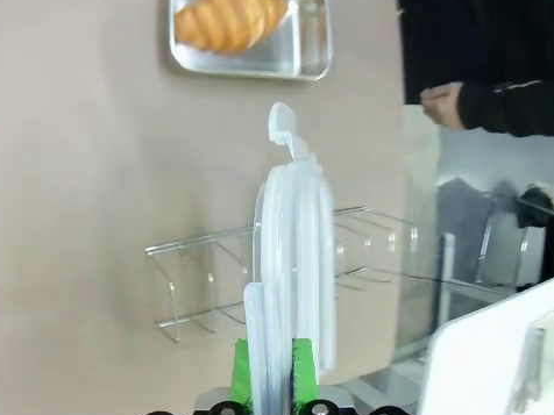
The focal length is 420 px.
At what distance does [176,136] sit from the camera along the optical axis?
0.45 metres

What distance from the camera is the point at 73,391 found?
1.344 ft

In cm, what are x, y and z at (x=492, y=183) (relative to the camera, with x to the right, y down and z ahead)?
(122.3, -15.3, 218.5)

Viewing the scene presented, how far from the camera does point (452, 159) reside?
1.99 m

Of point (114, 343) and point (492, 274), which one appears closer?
point (114, 343)

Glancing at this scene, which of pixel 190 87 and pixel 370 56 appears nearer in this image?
pixel 190 87

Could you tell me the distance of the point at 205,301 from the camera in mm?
478

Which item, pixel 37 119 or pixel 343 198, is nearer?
pixel 37 119

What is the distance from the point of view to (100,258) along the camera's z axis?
418 mm

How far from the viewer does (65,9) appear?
37.3cm

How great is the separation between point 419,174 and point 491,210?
0.67 m

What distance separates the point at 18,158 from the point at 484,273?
2.40m

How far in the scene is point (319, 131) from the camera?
529 mm

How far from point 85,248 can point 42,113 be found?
0.487 ft

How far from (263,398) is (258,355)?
0.048 feet

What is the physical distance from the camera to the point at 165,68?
432 millimetres

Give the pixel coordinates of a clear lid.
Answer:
(291,215)

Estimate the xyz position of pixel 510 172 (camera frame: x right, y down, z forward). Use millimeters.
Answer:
(1402, -227, 2275)
